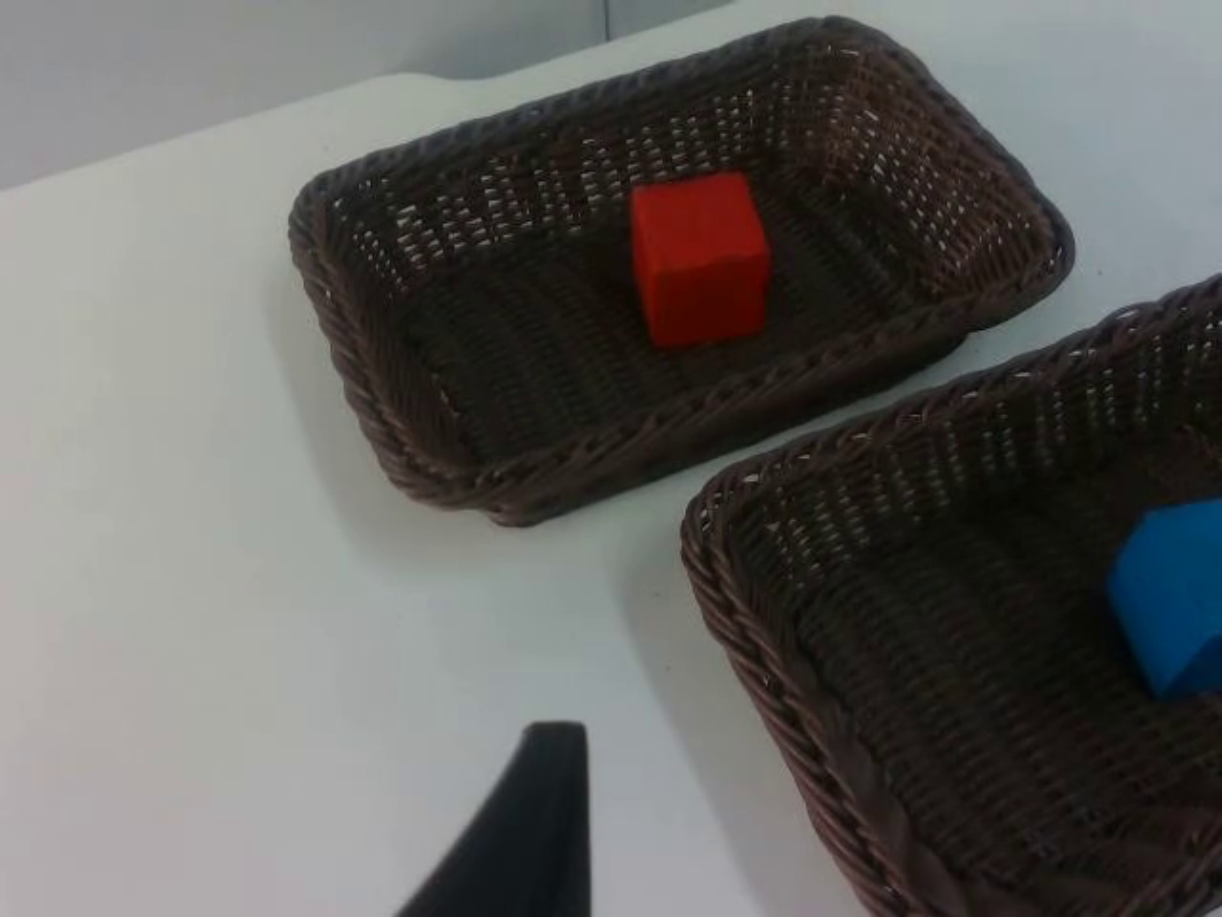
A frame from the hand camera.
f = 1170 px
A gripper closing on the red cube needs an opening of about 58 millimeters.
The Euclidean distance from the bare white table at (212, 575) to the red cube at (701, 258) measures 237 millimeters.
